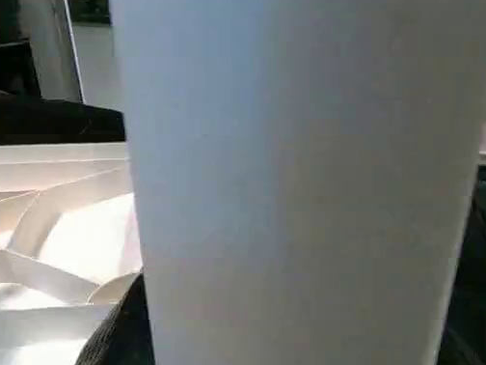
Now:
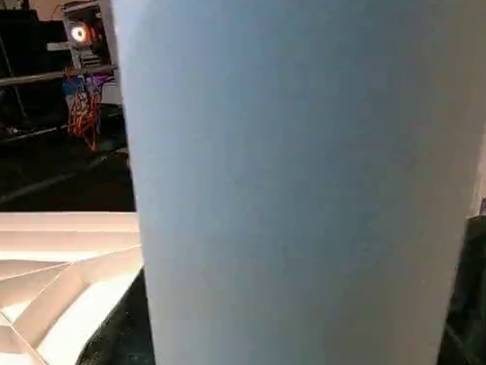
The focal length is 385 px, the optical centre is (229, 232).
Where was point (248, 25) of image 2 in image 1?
out of view
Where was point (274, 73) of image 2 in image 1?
out of view
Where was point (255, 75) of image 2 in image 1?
out of view
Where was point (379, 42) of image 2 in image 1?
out of view
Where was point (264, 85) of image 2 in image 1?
out of view
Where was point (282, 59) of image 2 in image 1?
out of view
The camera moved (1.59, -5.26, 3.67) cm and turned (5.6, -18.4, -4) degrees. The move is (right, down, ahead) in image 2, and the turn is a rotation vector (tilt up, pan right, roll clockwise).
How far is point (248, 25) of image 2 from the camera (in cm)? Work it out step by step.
In image 1: out of view, so can't triangulate
Estimated depth ~ 4.1 cm
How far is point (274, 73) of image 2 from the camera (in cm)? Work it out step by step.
In image 1: out of view, so can't triangulate
Estimated depth ~ 4.2 cm
